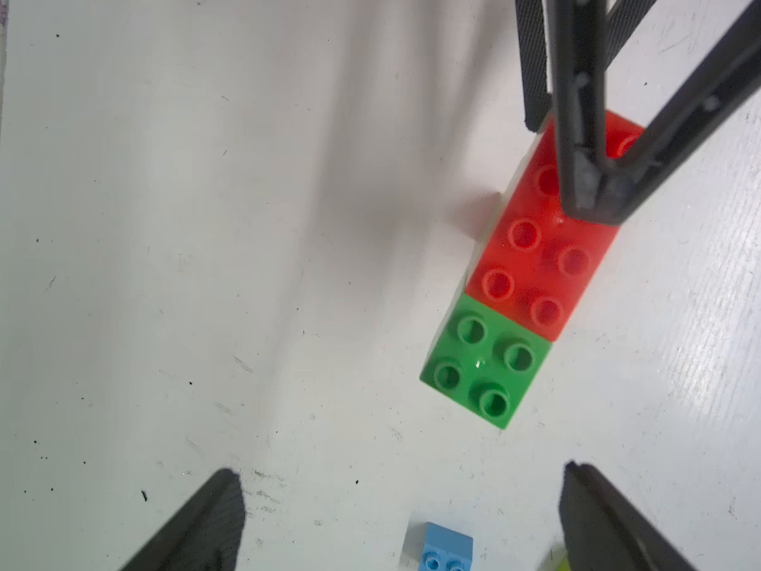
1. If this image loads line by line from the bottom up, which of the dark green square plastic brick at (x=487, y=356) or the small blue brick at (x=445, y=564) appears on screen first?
the small blue brick
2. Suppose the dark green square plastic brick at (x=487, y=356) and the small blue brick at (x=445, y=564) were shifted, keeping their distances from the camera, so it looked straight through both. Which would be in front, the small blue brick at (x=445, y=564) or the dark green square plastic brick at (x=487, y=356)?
the dark green square plastic brick
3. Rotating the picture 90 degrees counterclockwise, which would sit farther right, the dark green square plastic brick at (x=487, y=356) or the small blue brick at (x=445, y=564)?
the small blue brick
